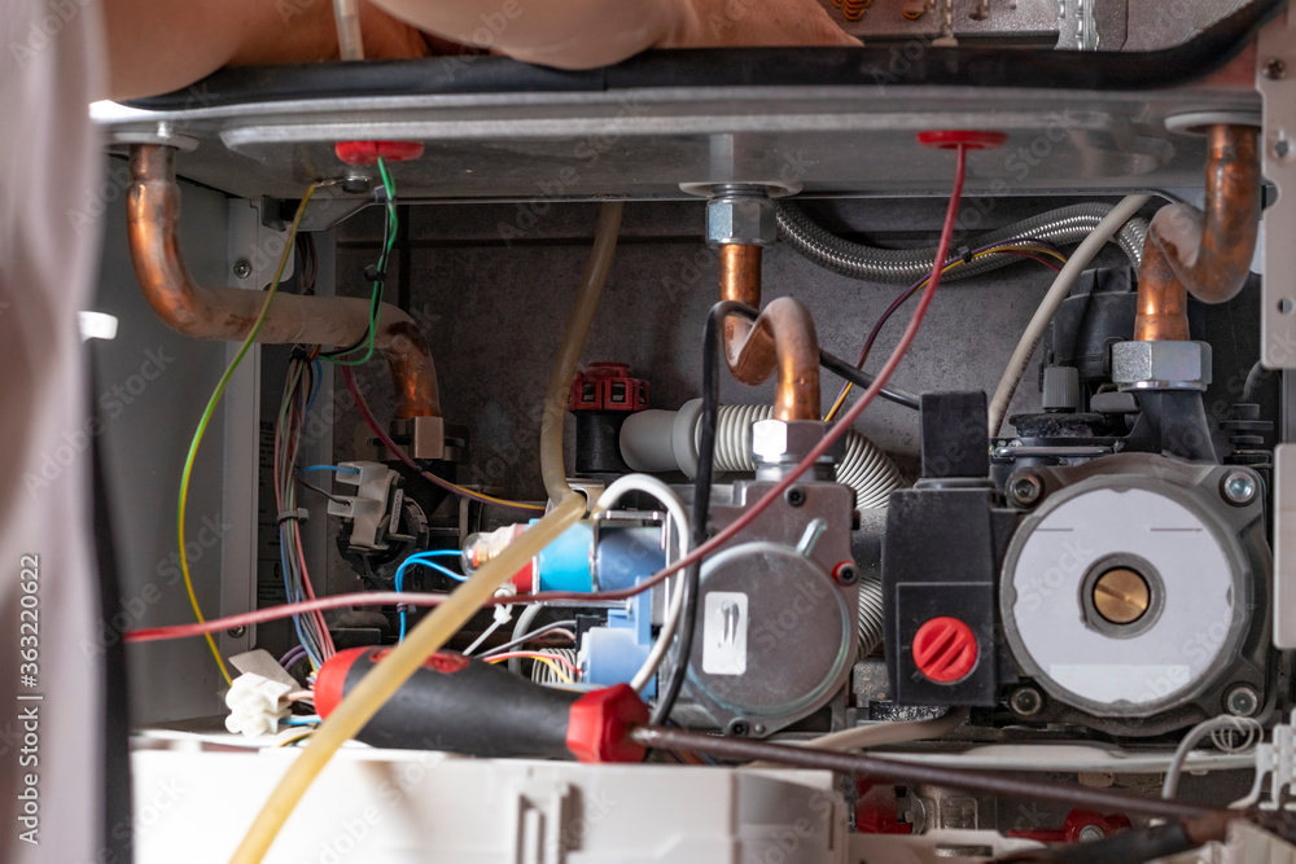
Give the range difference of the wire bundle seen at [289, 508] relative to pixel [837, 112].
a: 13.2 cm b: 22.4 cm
a
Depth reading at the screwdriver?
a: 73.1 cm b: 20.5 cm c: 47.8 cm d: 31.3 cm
c
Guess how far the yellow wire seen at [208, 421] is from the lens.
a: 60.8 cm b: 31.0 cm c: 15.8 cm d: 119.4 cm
a
